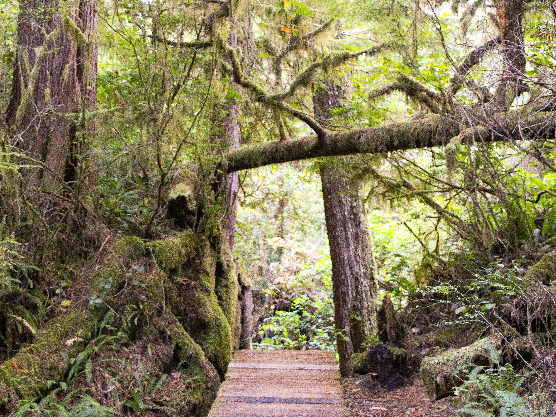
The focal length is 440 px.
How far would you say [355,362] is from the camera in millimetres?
6269

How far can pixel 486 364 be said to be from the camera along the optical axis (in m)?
4.24

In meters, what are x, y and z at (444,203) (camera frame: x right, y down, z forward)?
(3.39, -0.11, 9.03)

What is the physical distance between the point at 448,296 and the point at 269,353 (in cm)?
285

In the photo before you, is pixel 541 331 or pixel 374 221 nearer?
pixel 541 331

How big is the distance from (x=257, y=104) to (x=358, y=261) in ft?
10.9

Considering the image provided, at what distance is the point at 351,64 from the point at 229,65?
2715 mm

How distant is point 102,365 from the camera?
4.45 metres

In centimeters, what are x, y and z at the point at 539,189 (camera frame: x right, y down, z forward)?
(449, -33, 766)

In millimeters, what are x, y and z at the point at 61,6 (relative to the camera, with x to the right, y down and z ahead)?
(-2783, -2598, 5602)

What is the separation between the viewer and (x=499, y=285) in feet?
12.8

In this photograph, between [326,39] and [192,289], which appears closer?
[192,289]

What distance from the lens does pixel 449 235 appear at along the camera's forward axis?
789cm

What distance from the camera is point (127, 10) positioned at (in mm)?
5735

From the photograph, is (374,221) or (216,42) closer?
(216,42)

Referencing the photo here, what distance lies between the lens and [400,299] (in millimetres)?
7378

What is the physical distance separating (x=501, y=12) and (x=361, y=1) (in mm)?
2131

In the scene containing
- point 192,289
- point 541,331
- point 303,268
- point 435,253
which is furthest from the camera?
point 303,268

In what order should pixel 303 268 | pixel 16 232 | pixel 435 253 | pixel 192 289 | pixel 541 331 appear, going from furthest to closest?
pixel 303 268, pixel 435 253, pixel 192 289, pixel 16 232, pixel 541 331

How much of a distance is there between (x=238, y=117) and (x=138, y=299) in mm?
4638

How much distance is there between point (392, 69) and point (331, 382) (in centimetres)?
625

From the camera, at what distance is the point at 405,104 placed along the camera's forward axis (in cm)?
808

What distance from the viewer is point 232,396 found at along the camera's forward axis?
479cm
